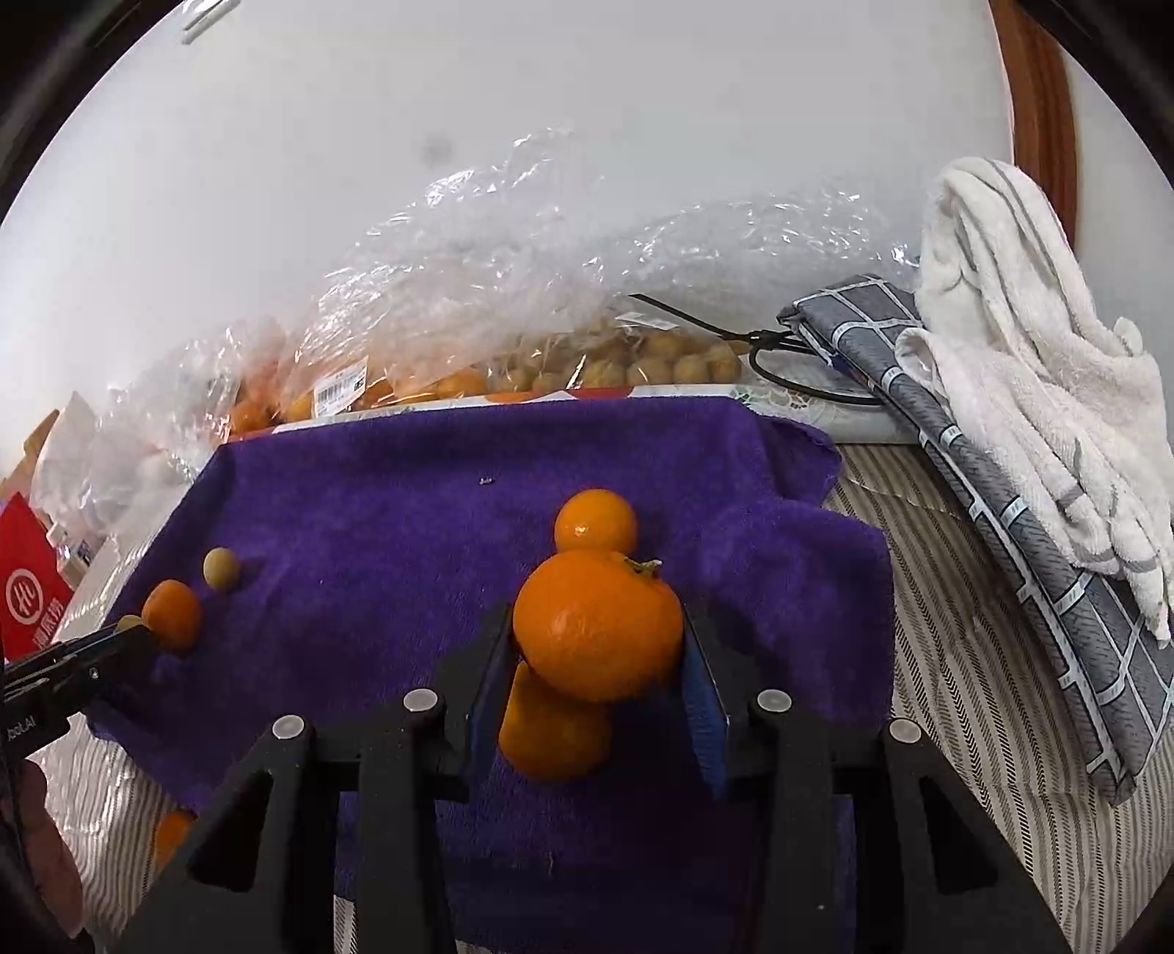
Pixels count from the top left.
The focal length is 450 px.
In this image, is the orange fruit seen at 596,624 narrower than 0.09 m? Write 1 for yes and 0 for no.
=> 1
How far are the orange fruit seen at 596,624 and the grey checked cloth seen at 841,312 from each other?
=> 0.221 m
